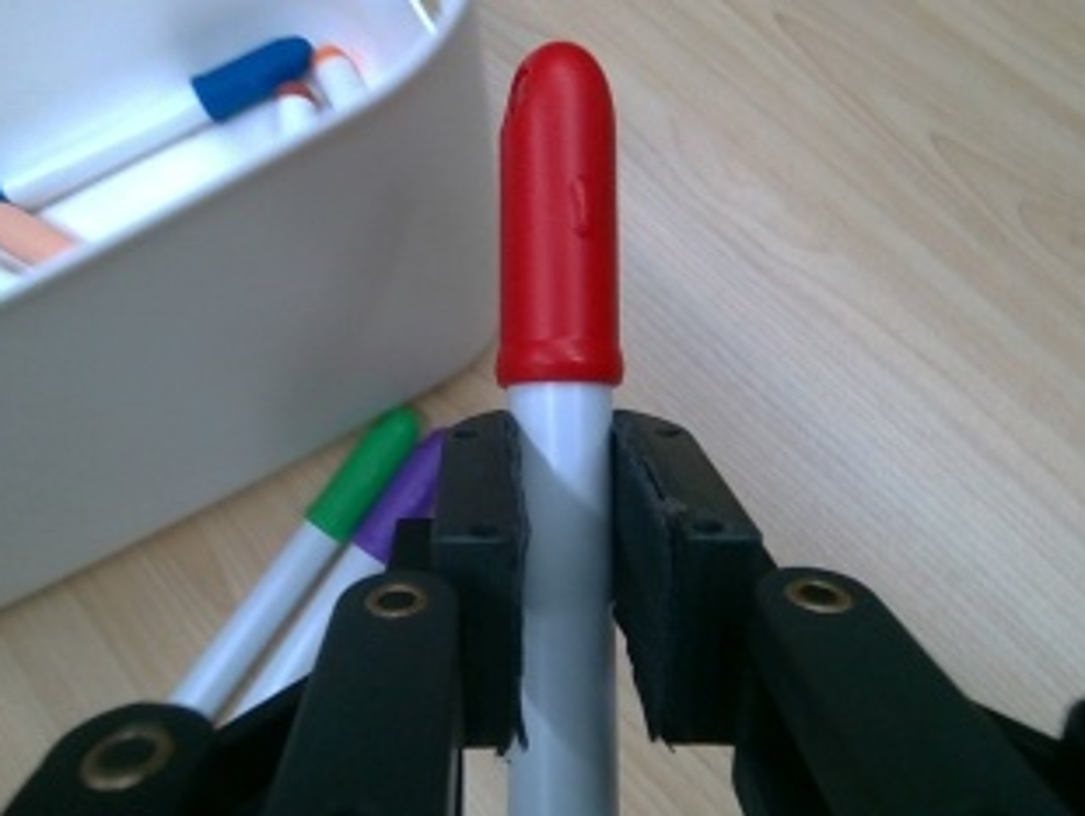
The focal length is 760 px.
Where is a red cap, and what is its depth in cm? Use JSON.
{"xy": [561, 257], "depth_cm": 9.5}
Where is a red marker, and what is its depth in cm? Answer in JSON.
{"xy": [561, 309], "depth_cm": 9.4}
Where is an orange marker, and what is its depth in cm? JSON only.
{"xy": [26, 236], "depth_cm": 27.1}
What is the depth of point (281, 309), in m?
0.161
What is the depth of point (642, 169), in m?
0.278
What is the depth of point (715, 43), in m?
0.292
